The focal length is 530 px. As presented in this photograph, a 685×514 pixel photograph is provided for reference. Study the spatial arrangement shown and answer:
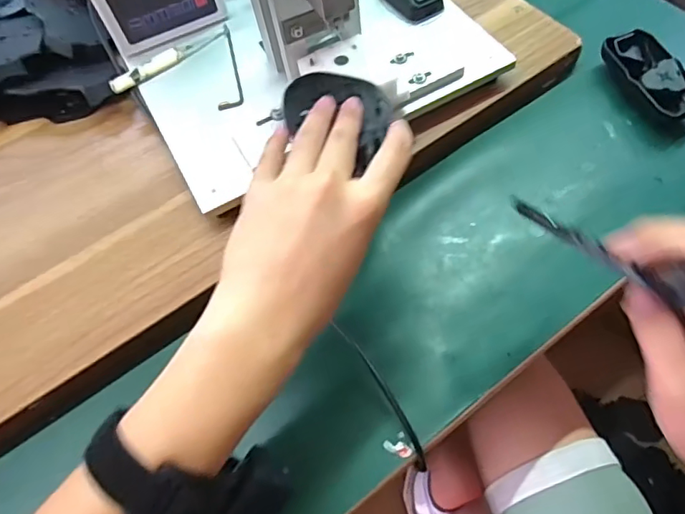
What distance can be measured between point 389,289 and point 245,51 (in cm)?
26.0

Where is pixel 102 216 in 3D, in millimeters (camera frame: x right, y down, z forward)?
(-200, -35, 452)

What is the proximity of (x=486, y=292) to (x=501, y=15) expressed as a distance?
302mm

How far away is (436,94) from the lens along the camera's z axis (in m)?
0.446

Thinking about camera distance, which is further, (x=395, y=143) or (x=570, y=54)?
(x=570, y=54)

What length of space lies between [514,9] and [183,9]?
32.7cm

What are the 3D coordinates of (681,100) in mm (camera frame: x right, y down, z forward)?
(316, -146, 466)

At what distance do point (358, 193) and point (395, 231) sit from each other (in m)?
0.161

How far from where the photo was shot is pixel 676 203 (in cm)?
44.2

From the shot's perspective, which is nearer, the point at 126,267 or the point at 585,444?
the point at 126,267

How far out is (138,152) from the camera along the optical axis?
47.9 cm

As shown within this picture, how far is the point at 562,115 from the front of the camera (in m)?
0.487

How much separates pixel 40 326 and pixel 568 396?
472 mm

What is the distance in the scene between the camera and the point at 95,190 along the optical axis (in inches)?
18.29

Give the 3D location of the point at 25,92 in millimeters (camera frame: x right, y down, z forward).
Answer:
(-292, -153, 496)

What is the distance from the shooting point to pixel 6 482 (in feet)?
1.319

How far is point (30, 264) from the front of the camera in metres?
0.436

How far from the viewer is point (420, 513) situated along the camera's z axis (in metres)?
0.893

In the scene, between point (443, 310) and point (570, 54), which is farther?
point (570, 54)

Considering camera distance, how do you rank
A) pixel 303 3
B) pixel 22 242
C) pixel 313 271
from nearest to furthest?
pixel 313 271 < pixel 303 3 < pixel 22 242

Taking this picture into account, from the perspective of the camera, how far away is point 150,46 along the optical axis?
49.8 cm

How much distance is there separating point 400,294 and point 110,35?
35.6cm

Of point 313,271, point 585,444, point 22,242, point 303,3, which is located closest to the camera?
point 313,271
